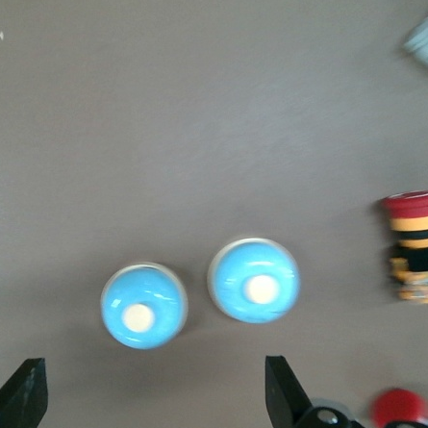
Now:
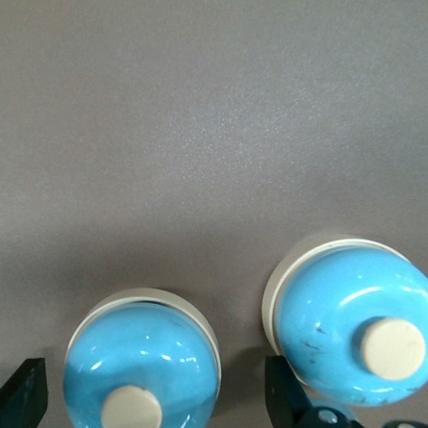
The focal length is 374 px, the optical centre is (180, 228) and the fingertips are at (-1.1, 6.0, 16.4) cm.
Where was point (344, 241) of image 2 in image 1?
[249, 239]
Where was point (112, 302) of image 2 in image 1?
[129, 267]
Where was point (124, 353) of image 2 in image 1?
[134, 291]
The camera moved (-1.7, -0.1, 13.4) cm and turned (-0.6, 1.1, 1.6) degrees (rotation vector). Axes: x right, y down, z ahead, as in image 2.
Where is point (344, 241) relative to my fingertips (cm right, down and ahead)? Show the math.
In image 1: (249, 239)
Lens distortion: small
With the camera's turn undone = (249, 239) rotated by (0.6, -1.1, -1.6) degrees = (242, 233)
Parallax in x = 242 - 344 = -102 px
Pixels from centre = 242 - 180 = 62 px
Depth = (focal length * move right - pixels from centre * move ahead) / parallax = (374 * (-1.7) - 62 * 13.4) / (-102) = (-635.8 - 830.8) / (-102) = -1466.6 / (-102) = 14.4 cm
Right of the camera = (x - centre x) * depth / focal length = (344 - 180) * 14.4 / 374 = 6.3 cm
Down from the camera = (y - centre y) * depth / focal length = (241 - 228) * 14.4 / 374 = 0.5 cm
From the fingertips = (right, down, depth) - fingertips = (6.3, 0.5, 14.4) - (-1.1, 6.0, 16.4) = (7.4, -5.5, -2.0) cm
Would the fingertips close on that exact spot? no
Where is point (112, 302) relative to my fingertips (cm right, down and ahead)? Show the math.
In image 1: (129, 267)
Lens distortion: small
With the camera's turn undone = (129, 267) rotated by (0.6, -1.1, -1.6) degrees = (123, 265)
Parallax in y = 265 - 302 = -37 px
Pixels from centre = 265 - 228 = 37 px
Depth = (focal length * move down - pixels from centre * move ahead) / parallax = (374 * (-0.1) - 37 * 13.4) / (-37) = (-37.4 - 495.8) / (-37) = -533.2 / (-37) = 14.4 cm
Right of the camera = (x - centre x) * depth / focal length = (112 - 180) * 14.4 / 374 = -2.6 cm
Down from the camera = (y - centre y) * depth / focal length = (302 - 228) * 14.4 / 374 = 2.8 cm
From the fingertips = (right, down, depth) - fingertips = (-2.6, 2.8, 14.4) - (-1.1, 6.0, 16.4) = (-1.5, -3.2, -2.0) cm
Would the fingertips close on that exact spot? no
